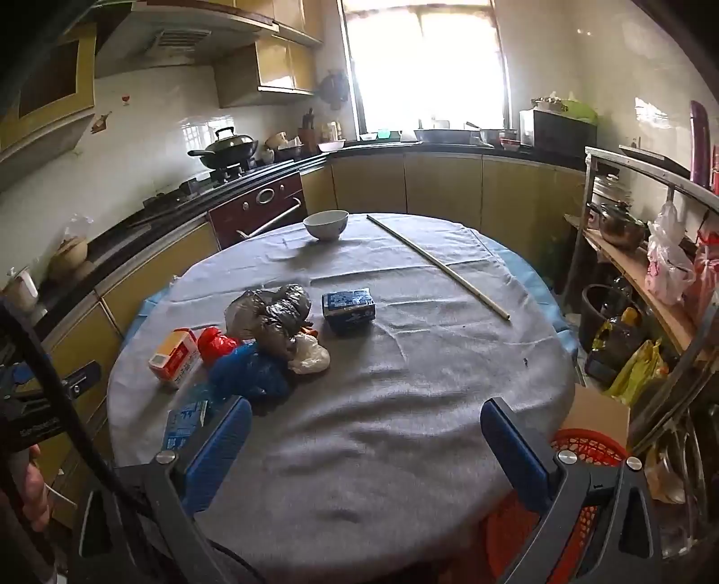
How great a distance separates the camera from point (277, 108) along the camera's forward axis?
165.1cm

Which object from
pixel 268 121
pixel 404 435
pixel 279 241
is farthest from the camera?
pixel 268 121

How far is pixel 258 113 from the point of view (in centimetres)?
148.6

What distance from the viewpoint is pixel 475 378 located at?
0.316 meters

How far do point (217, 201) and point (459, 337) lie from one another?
831 mm

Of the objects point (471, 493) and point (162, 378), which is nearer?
point (471, 493)

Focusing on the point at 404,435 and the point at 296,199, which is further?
the point at 296,199

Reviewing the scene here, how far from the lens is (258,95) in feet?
3.675

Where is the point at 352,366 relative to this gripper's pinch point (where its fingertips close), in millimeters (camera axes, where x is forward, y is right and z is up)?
(217, -16, -26)

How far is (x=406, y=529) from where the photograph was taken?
18.1 cm

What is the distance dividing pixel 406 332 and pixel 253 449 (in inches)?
10.14

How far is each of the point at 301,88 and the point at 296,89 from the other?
0.093m

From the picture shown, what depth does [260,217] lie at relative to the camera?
0.998 meters

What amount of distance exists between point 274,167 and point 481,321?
3.665 feet

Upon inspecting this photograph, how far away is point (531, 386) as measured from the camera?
0.918 feet

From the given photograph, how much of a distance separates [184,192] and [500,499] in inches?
46.28

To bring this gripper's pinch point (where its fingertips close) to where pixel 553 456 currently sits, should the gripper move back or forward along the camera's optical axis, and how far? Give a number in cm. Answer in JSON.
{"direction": "back", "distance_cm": 6.7}

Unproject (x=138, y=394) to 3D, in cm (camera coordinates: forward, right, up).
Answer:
(29.9, -33.7, -11.7)

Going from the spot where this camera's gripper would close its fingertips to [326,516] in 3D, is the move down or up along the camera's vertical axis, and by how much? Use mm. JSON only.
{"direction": "down", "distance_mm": 139}

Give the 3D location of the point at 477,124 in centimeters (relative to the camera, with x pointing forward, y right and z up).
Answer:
(154.4, 84.1, 141.4)

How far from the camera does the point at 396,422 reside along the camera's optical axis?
0.275m

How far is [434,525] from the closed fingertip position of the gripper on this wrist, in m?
0.162

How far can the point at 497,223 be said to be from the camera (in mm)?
1347

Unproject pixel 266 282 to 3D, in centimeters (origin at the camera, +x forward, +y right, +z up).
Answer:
(54.1, -20.0, 7.0)

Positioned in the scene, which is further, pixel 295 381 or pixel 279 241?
pixel 279 241

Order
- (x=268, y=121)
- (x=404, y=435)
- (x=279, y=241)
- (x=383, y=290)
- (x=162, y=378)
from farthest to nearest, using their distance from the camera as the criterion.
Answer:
(x=268, y=121) > (x=279, y=241) > (x=383, y=290) > (x=162, y=378) > (x=404, y=435)

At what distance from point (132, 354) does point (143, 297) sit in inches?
10.37
